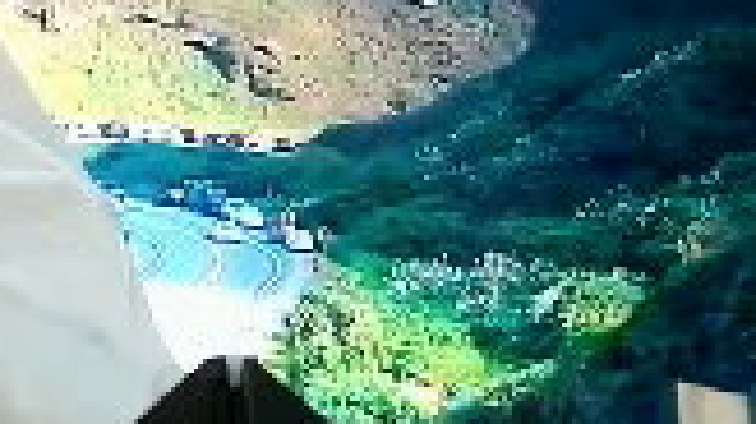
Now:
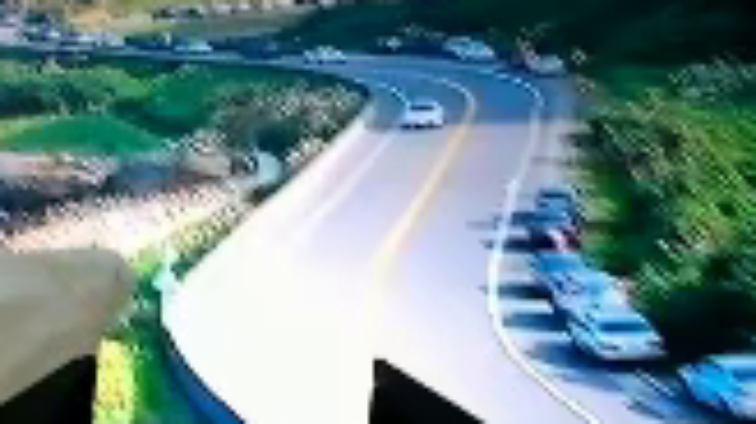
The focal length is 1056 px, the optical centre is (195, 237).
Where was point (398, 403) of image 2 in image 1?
on the gripper
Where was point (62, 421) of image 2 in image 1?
on the gripper
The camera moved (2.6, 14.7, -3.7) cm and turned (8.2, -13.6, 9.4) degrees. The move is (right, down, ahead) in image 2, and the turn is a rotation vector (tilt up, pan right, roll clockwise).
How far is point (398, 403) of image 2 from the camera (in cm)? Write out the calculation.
In image 1: it moves with the camera, so can't triangulate
Depth by eye ≈ 14.5 cm
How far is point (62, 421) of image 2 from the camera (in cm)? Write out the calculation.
In image 1: it moves with the camera, so can't triangulate
Depth by eye ≈ 14.1 cm
